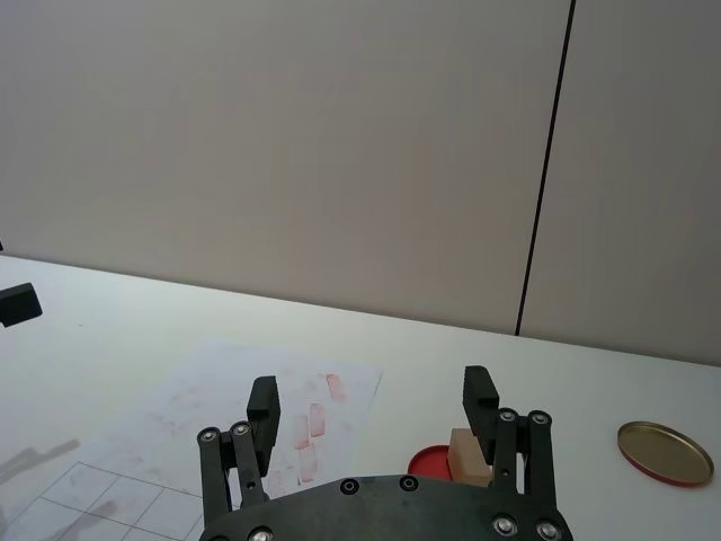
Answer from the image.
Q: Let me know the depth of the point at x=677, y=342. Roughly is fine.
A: 49 cm.
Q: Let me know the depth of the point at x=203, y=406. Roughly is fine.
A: 41 cm.
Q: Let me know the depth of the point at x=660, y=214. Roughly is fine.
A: 44 cm.
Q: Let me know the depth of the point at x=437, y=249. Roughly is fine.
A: 52 cm.
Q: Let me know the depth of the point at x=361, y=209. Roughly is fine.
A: 53 cm.
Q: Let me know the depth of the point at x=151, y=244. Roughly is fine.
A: 65 cm.
